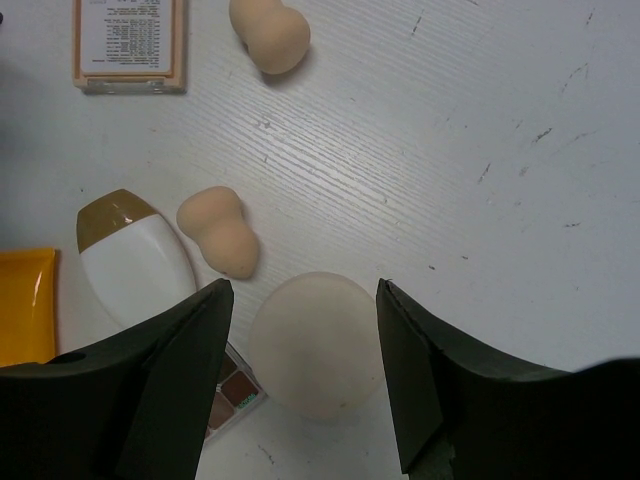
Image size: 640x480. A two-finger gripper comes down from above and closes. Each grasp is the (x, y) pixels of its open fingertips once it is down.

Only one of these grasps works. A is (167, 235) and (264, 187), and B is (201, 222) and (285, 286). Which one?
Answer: A

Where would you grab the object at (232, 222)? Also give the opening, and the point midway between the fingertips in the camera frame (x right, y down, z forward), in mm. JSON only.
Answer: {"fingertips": [[200, 177], [257, 294]], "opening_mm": 82, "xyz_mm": [-57, -6, 246]}

